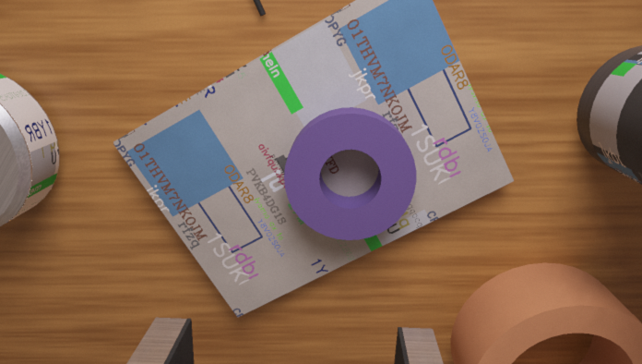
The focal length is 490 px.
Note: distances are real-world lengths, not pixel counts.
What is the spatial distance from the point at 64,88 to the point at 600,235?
31.9 centimetres

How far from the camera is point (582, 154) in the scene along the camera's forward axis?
272mm

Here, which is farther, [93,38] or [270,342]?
[270,342]

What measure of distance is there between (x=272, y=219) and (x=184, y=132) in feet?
0.221

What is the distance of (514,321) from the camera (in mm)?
255

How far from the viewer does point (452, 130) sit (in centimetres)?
26.1

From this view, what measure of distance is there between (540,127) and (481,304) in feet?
0.356

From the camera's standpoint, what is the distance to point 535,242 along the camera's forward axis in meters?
0.290

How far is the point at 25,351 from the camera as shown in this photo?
325 millimetres

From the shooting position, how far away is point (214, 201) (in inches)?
10.95

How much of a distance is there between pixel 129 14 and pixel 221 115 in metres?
0.069

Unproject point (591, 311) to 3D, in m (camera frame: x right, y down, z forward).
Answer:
(0.142, 0.068, 0.249)

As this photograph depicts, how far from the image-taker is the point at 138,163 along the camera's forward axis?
0.895ft

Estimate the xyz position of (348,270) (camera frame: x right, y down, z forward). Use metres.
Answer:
(0.017, 0.054, 0.300)

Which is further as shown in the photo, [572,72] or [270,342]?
[270,342]

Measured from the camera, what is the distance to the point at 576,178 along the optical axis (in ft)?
0.907
